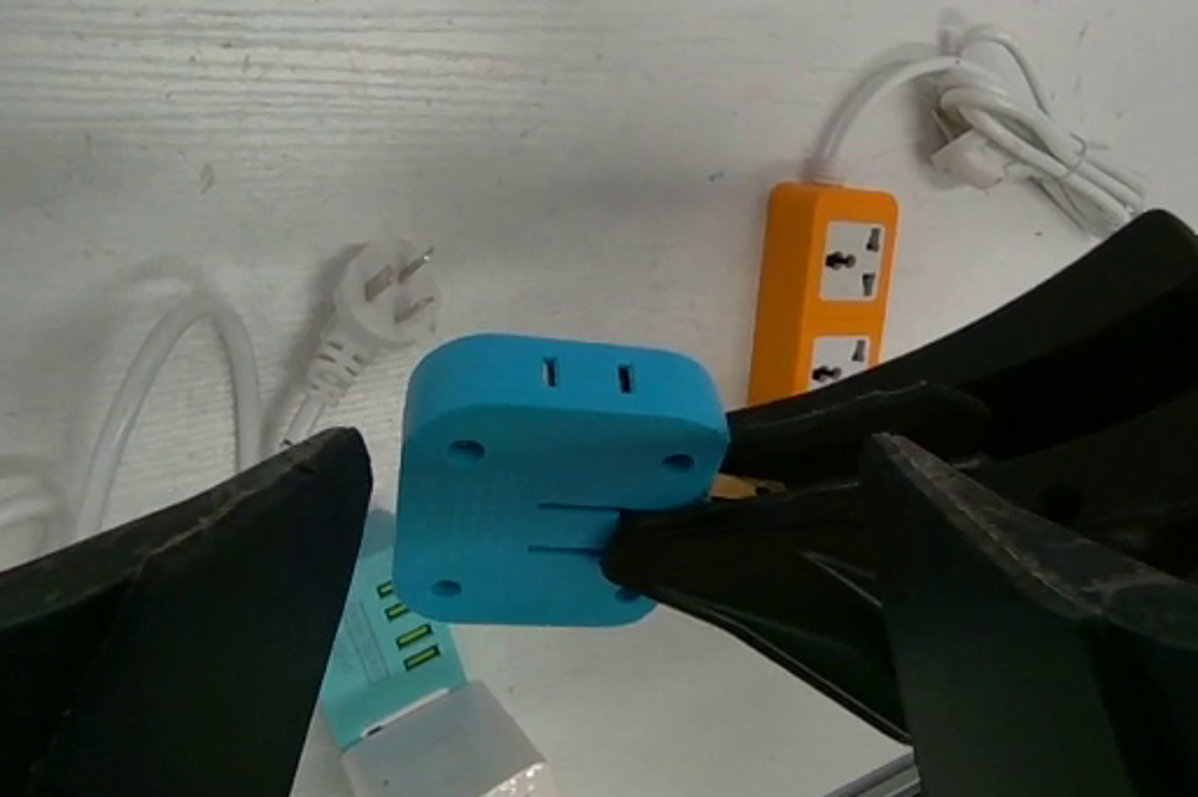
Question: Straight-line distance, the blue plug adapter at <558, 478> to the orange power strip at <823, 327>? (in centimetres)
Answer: 25.6 cm

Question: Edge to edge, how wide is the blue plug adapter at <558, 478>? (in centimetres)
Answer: 5.5 cm

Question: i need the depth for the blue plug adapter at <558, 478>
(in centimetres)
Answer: 15.7 cm

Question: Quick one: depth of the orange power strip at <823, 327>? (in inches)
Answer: 15.5 in

